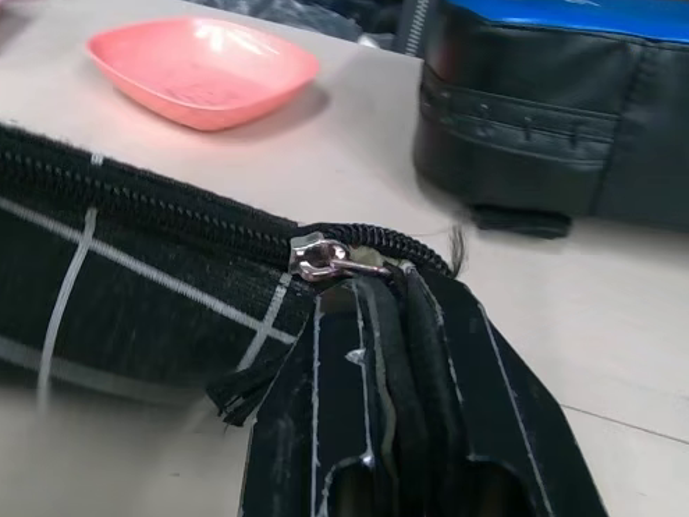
[INFO] depth to the point at [82, 378]: 14.6 cm.
[INFO] the metal slider vs the point at [672, 87] nearer: The metal slider.
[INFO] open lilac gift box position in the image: Can't see any open lilac gift box.
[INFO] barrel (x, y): Barrel not found.
